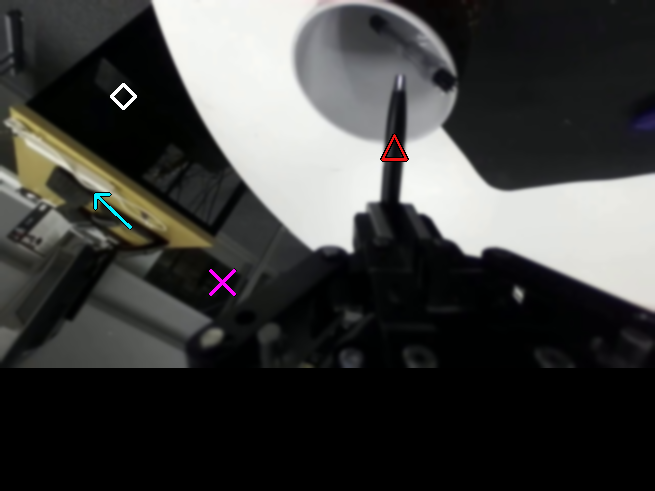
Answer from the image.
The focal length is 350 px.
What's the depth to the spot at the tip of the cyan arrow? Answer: approx. 44.7 in
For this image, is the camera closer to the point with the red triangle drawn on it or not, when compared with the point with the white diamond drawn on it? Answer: yep
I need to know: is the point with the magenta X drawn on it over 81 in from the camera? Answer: yep
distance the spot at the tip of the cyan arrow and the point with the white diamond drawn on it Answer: approx. 13.3 in
